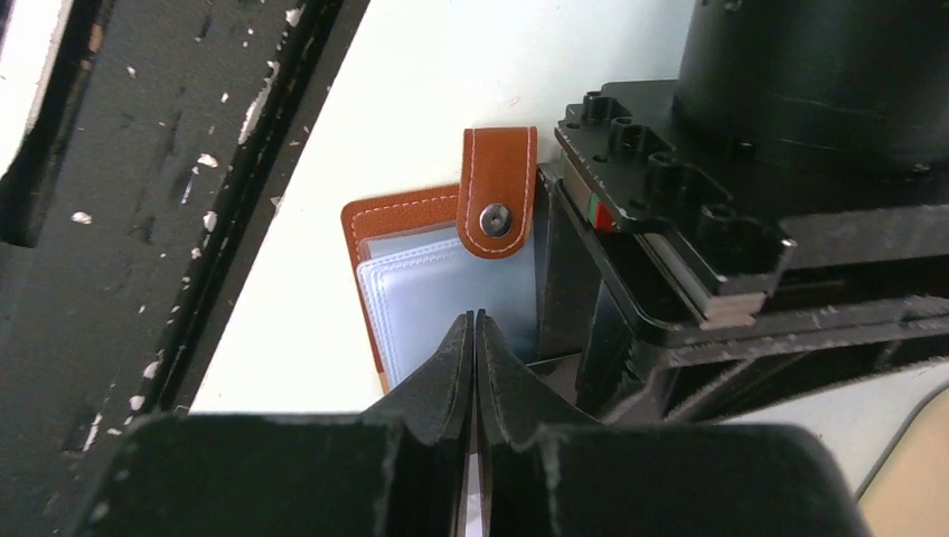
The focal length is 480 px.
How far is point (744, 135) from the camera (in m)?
0.090
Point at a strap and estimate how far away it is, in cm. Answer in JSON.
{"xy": [499, 165], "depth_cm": 13.7}
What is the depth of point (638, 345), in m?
0.086
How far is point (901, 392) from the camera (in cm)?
21.8
